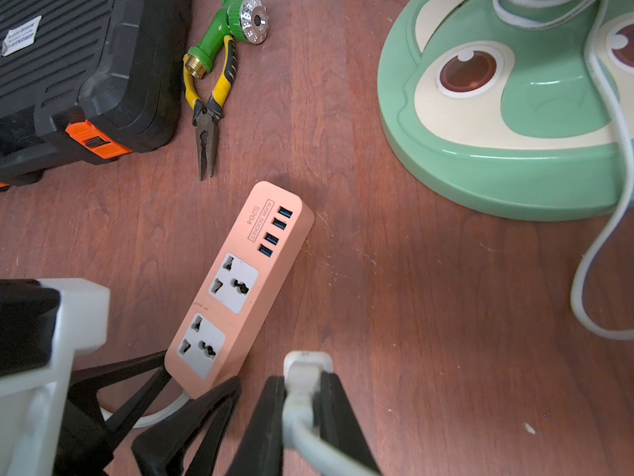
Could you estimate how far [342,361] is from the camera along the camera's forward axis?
0.205 meters

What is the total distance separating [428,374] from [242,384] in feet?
0.463

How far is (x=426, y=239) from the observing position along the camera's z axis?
210 millimetres

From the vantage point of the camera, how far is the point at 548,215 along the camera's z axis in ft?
0.587

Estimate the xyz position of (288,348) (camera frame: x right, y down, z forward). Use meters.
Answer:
(-0.023, 0.082, 0.219)

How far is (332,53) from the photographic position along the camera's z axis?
11.12 inches

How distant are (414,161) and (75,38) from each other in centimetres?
38.8

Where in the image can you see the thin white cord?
(627, 165)

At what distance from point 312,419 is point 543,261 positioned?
0.188 metres

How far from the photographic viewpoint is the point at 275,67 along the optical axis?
0.987ft

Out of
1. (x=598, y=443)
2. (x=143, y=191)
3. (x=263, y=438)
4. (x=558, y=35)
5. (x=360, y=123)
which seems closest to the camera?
(x=263, y=438)

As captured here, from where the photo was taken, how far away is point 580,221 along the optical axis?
185mm

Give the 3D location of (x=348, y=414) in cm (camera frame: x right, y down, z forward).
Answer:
(0.8, 4.4, 7.4)

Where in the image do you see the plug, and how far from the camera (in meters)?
[307,361], 0.097 meters

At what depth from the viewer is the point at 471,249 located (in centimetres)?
19.9

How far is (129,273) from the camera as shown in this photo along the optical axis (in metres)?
0.290

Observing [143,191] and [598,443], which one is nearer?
[598,443]

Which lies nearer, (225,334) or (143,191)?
(225,334)

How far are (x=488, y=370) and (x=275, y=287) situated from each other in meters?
0.155
